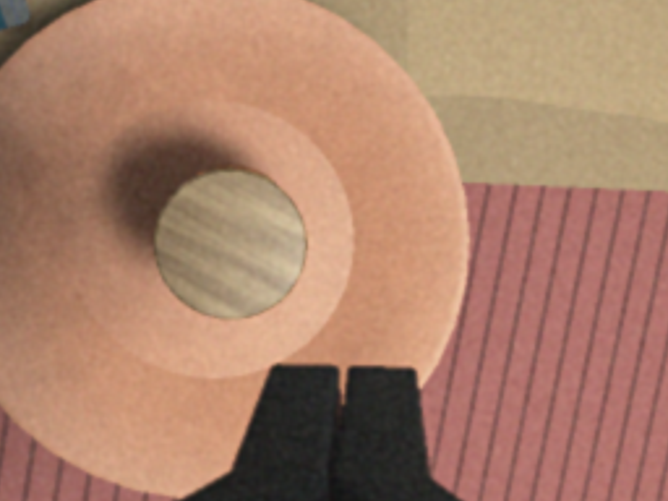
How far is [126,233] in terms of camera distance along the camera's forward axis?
331 mm

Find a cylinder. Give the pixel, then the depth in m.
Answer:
(230,243), 0.283 m

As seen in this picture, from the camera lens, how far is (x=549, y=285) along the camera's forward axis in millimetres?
349

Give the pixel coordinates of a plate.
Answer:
(105, 176)

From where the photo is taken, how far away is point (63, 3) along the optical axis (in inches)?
12.86

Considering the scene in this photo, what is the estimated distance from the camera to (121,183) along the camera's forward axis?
0.329m
